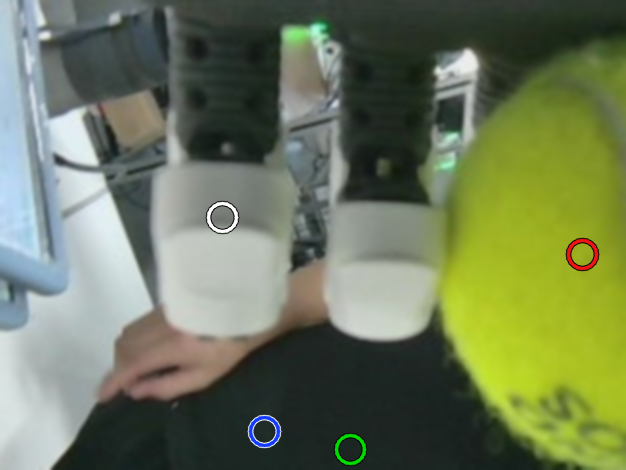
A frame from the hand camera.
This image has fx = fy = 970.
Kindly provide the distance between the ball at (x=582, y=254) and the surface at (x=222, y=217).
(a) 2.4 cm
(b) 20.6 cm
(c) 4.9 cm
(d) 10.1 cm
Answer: c
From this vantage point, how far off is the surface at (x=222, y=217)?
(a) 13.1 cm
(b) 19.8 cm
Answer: a
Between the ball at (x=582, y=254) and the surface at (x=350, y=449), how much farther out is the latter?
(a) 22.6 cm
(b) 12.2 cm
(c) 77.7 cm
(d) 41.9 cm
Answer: c
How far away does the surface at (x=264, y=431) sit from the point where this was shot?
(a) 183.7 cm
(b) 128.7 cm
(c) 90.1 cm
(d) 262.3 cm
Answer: c
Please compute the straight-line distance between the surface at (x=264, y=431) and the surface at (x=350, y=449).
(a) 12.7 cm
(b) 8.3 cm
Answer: b
